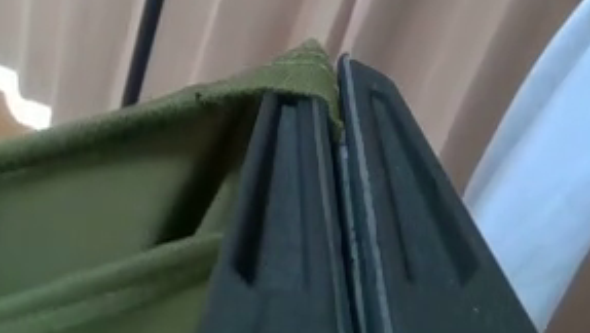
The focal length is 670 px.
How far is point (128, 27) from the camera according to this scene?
1237 mm

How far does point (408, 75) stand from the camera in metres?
0.962

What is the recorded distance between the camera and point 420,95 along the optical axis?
0.961m

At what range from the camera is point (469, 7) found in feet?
2.869

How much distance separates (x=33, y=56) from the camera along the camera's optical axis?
144.0cm

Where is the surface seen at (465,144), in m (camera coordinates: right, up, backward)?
(0.242, 0.031, -0.951)

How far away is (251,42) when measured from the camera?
109.7 cm

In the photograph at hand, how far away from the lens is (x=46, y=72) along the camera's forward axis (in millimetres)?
1444

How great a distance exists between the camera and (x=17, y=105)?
1515 mm

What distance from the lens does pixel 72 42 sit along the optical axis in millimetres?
1331
